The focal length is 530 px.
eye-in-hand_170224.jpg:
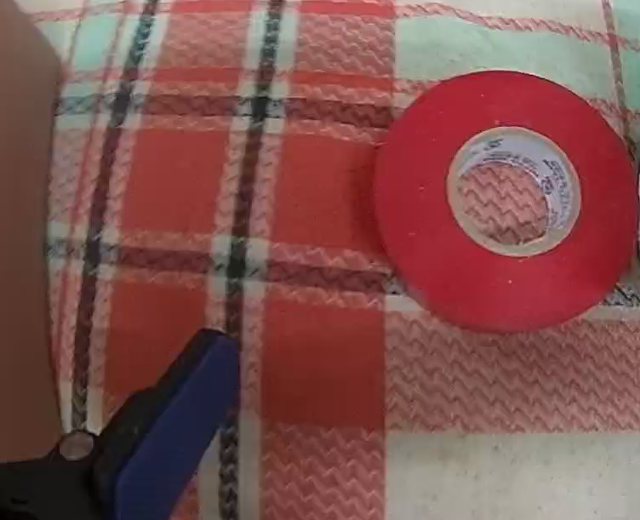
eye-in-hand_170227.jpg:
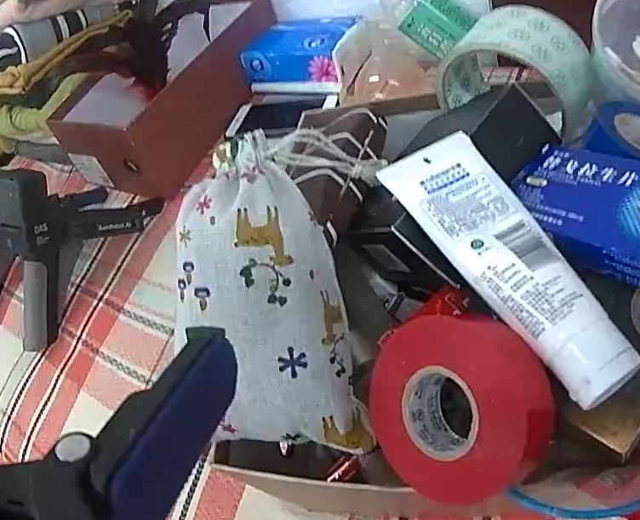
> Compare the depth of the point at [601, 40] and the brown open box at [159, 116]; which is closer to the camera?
The point at [601, 40]
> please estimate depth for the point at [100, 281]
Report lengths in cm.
53.0 cm
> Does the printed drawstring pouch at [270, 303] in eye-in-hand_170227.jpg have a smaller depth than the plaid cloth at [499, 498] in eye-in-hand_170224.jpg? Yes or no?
No
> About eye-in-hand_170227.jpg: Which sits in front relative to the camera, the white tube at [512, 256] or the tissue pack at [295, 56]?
The white tube
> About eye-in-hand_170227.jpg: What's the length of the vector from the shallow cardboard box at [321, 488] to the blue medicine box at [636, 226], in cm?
17.4 cm
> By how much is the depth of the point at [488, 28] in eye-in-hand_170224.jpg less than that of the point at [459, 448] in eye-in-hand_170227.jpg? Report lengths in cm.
2.7 cm
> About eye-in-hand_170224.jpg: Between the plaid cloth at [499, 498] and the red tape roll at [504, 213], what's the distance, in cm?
7.6 cm
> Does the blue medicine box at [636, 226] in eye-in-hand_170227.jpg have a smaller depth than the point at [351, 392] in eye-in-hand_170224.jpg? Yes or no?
No
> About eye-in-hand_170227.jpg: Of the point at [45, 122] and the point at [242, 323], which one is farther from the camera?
The point at [45, 122]
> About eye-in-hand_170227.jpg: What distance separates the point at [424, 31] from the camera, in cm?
51.0 cm
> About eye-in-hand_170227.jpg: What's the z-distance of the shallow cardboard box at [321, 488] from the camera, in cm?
22.3 cm
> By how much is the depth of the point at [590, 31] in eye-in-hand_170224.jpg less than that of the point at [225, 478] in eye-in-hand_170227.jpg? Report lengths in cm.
20.8 cm
